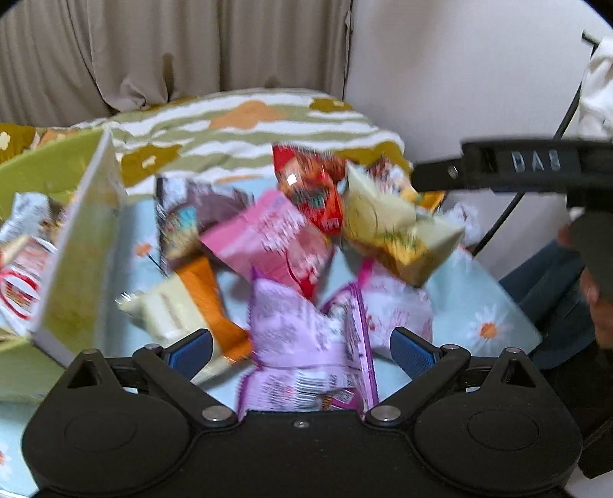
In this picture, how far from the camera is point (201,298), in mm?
219
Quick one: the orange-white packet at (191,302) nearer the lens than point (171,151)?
yes
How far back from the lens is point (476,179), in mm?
104
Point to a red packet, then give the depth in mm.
(310,188), 314 mm
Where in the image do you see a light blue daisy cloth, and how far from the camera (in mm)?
(475,302), 265 mm
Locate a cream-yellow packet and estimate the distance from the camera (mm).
(387,222), 232 mm
